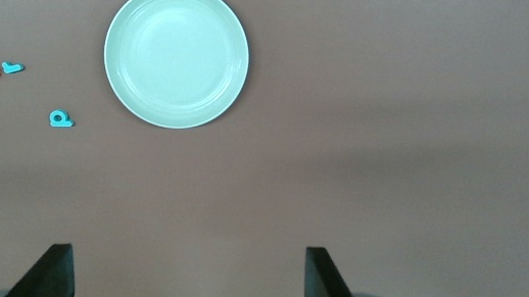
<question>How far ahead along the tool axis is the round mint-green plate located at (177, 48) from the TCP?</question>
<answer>About 41.1 centimeters.</answer>
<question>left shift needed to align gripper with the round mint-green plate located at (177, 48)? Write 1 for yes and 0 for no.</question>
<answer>1</answer>
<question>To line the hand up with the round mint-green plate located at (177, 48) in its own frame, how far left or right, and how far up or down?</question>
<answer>Left 4.5 centimeters and up 10.3 centimeters.</answer>
